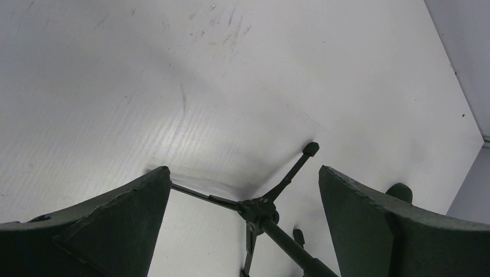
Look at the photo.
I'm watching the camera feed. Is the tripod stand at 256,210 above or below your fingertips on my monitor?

The tripod stand at 256,210 appears below the fingertips in the photo.

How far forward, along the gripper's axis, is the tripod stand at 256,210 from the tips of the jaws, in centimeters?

Looks like 3.8 cm.

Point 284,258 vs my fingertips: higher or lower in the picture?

In the picture, point 284,258 appears lower than the fingertips.

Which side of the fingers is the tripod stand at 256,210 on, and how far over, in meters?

Roughly 0.010 m to the right.

